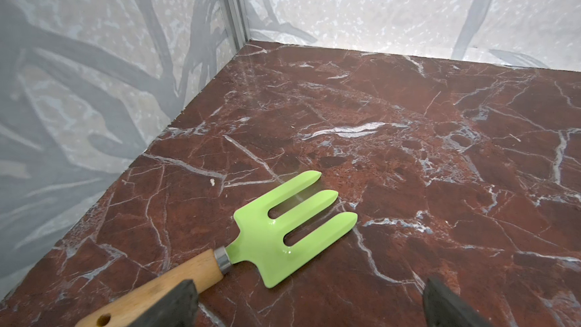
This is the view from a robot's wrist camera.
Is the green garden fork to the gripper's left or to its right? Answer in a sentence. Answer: Aligning the TCP with the green garden fork requires a shift to the left.
